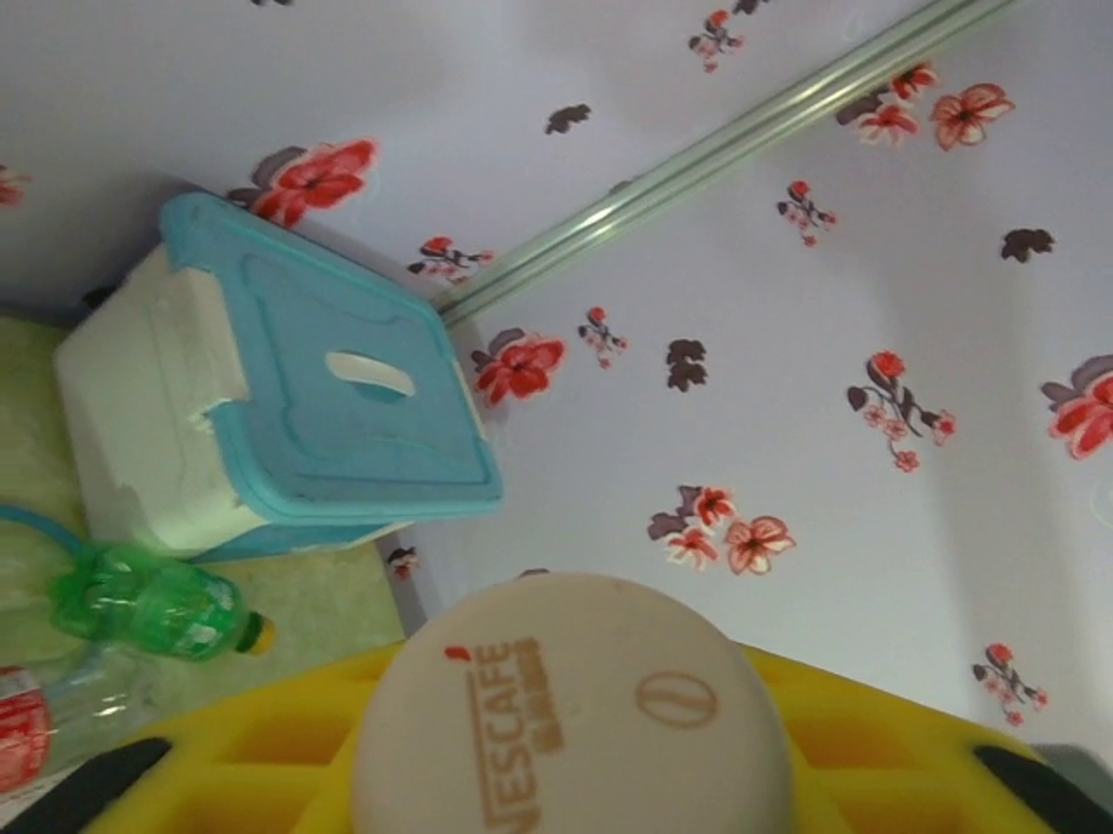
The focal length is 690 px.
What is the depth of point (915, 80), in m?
0.663
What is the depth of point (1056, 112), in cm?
61.9
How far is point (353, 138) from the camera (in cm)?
51.4
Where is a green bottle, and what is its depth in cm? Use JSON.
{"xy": [129, 595], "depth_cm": 42.8}
